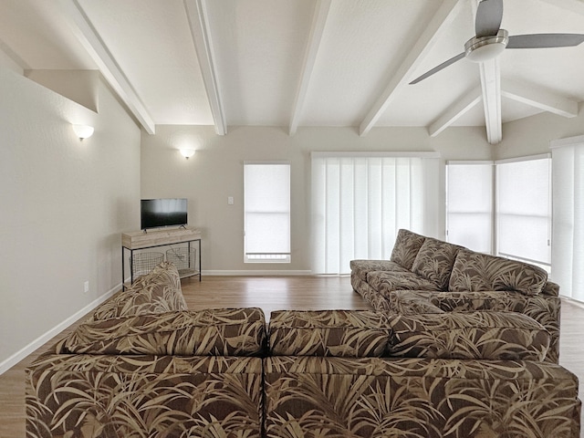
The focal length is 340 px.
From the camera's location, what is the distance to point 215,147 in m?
5.83

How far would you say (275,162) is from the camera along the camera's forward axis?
585cm

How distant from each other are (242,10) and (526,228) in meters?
5.15

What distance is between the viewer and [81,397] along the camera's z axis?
120 centimetres

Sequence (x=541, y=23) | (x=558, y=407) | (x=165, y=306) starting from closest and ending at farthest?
1. (x=558, y=407)
2. (x=165, y=306)
3. (x=541, y=23)

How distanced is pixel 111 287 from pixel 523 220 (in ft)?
20.7

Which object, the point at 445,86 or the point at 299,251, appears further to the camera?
the point at 299,251

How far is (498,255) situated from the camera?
5.87 metres

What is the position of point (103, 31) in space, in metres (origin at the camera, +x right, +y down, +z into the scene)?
(-2.00, -1.99, 3.58)

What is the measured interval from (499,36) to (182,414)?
2.88m

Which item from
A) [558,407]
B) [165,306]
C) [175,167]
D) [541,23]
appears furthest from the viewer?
[175,167]

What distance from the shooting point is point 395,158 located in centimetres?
586

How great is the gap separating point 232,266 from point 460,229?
4.11 metres

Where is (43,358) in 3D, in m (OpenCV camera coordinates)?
(-0.93, 0.52, 1.26)

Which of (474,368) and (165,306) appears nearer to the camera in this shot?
(474,368)

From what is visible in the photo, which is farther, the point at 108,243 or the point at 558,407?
the point at 108,243

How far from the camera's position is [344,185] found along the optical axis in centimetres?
583

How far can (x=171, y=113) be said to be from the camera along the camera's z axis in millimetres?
5422

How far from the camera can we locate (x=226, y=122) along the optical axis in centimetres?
570

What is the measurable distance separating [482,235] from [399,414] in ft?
18.7

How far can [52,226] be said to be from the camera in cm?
331

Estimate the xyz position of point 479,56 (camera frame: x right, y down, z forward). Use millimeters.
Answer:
(1366, -1186, 2463)

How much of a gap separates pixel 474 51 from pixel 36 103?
3.68 m
